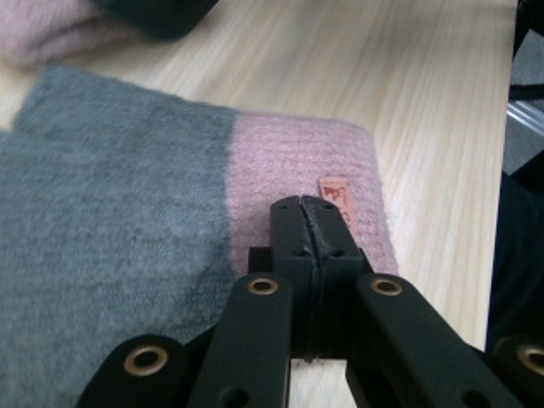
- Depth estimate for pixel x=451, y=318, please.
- Maybe 0.136 m.
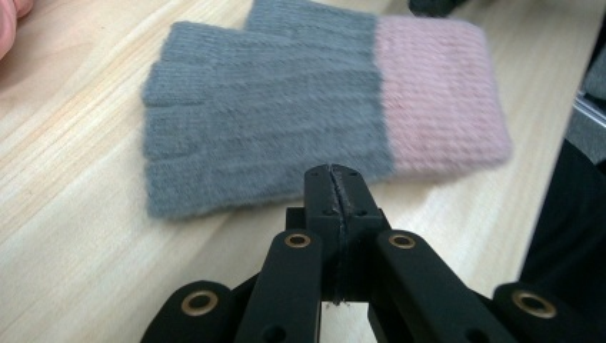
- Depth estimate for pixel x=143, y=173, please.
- Maybe 0.136 m.
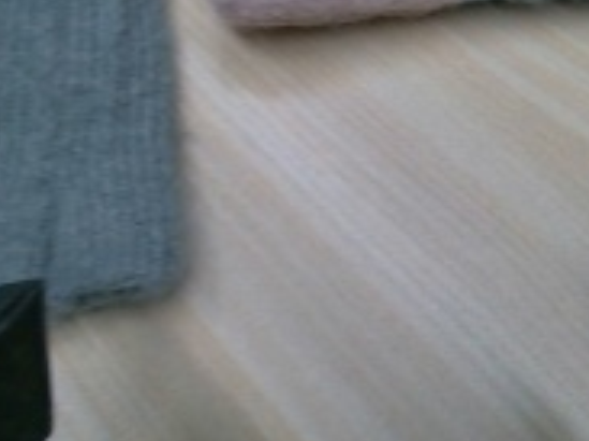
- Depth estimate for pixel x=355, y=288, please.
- Maybe 0.129 m.
